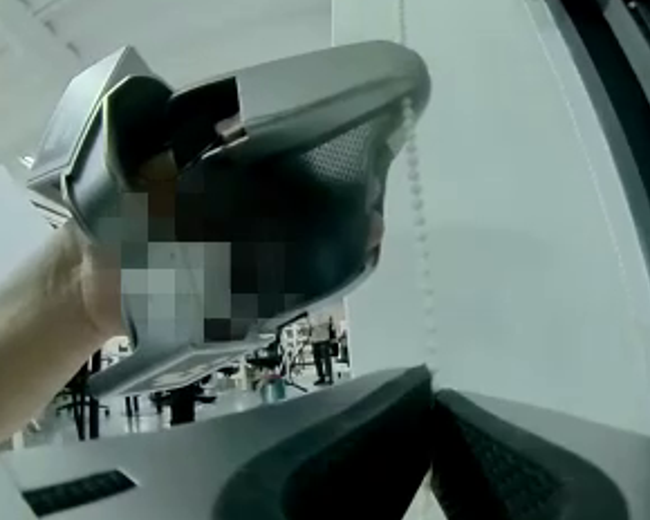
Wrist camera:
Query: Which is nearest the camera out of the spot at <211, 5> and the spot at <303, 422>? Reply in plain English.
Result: Comparing how far the spot at <211, 5> and the spot at <303, 422> are from the camera, the nearer is the spot at <303, 422>.
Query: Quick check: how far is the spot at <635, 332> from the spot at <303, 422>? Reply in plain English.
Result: The Euclidean distance from the spot at <635, 332> to the spot at <303, 422> measures 253 millimetres.
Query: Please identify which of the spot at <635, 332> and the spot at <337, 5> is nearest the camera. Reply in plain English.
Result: Out of the spot at <635, 332> and the spot at <337, 5>, closest to the camera is the spot at <635, 332>.
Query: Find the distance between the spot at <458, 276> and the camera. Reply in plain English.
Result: Looking through the camera, the spot at <458, 276> is about 236 millimetres away.
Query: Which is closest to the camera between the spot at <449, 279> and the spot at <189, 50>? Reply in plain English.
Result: Of the spot at <449, 279> and the spot at <189, 50>, the one in front from the camera's view is the spot at <449, 279>.
